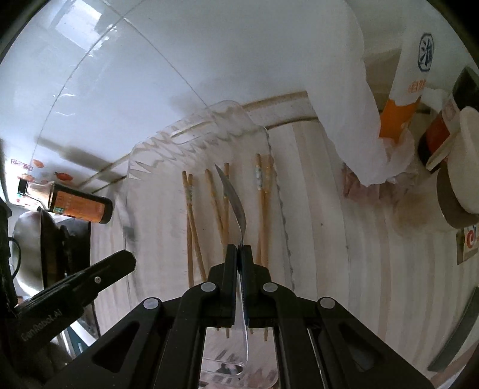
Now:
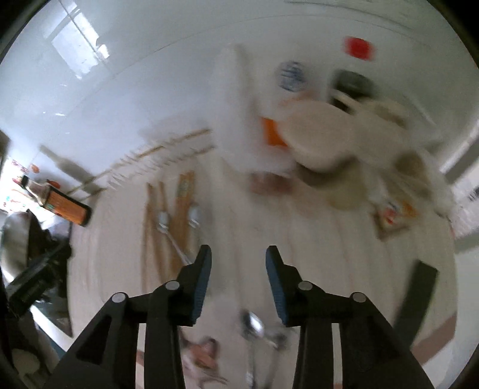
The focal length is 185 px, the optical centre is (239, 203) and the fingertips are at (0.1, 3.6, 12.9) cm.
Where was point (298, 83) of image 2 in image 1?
[428, 63]
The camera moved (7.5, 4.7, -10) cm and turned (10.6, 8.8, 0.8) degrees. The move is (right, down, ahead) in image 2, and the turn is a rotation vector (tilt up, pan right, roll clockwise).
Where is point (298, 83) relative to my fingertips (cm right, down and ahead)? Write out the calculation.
Same point in image 1: (428, 63)
Lens distortion: too large to triangulate
Depth by eye ≈ 19.7 cm
Right of the camera ≈ 7.8 cm
Down from the camera ≈ -15.8 cm
From the fingertips = (right, down, depth) − fingertips = (7.8, -15.8, 19.7) − (0.1, 3.6, 12.9) = (7.7, -19.4, 6.8) cm
Between the fingers? no
